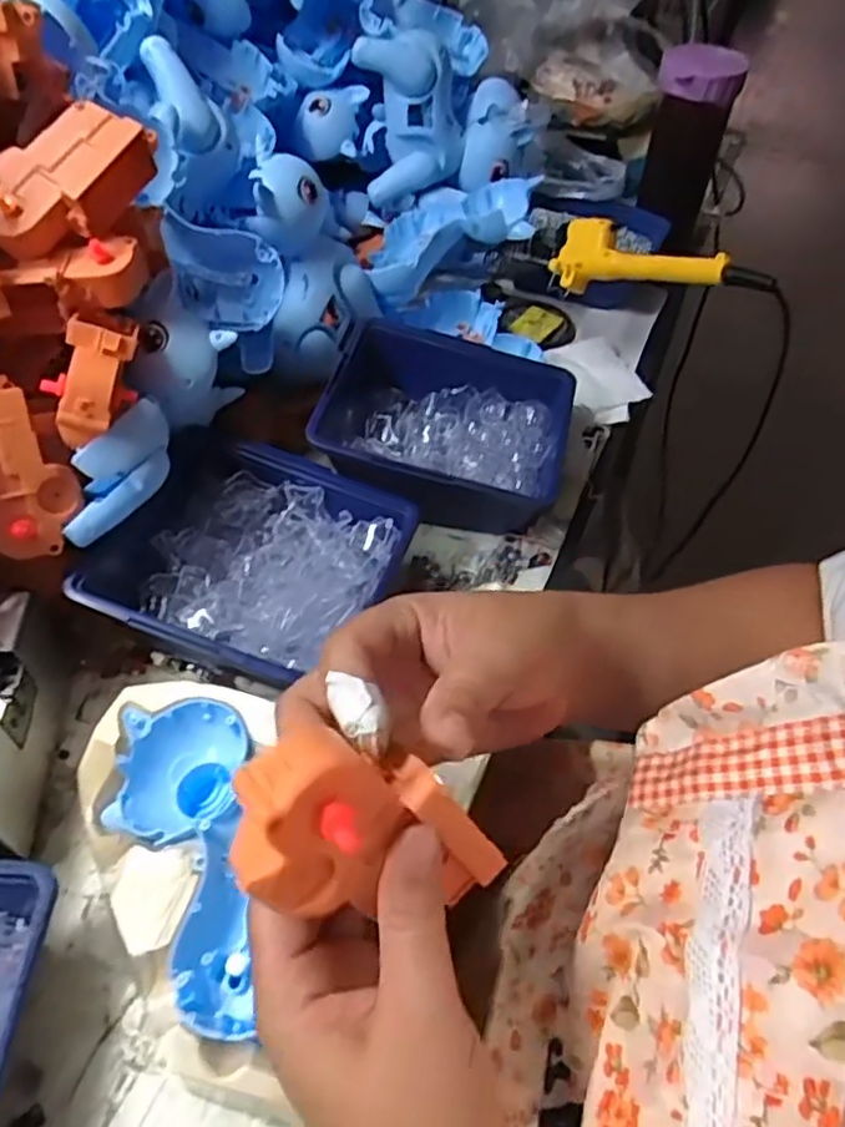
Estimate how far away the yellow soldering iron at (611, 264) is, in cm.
52.7
